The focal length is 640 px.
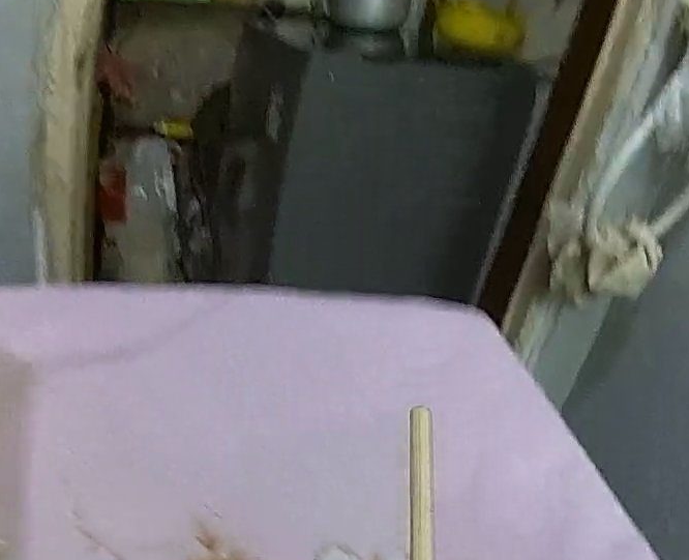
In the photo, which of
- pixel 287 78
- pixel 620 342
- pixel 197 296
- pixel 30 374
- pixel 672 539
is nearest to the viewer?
pixel 30 374

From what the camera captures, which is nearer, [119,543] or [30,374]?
[119,543]

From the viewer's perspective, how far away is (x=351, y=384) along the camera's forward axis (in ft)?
1.387

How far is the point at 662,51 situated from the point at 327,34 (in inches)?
31.62

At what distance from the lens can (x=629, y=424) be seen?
3.003 ft

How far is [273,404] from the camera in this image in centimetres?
38.7

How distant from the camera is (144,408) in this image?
1.167 ft

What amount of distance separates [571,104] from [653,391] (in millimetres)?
456

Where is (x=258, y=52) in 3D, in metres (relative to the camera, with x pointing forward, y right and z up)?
(1.324, -0.193, 0.503)

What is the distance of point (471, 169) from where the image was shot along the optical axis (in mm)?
1267

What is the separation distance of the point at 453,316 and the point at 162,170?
1.254 meters

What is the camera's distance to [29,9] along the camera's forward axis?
22.94 inches

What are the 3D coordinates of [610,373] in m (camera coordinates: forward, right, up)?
(0.967, 0.432, -0.139)

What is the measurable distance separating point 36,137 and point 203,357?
16.39 inches

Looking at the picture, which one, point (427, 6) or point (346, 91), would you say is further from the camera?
point (427, 6)

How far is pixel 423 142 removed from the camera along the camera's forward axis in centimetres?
119.8

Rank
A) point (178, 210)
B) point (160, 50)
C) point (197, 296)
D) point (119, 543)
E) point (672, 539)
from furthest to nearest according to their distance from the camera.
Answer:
point (160, 50)
point (178, 210)
point (672, 539)
point (197, 296)
point (119, 543)

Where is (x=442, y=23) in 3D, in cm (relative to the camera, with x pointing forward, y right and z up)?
(127.6, 18.7, 55.7)

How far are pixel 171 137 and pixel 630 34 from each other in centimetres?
133.2

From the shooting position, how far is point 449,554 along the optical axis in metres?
0.307

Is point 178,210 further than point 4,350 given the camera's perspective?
Yes

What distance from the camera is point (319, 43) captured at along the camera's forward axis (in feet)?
3.876

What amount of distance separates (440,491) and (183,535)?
15.0 cm
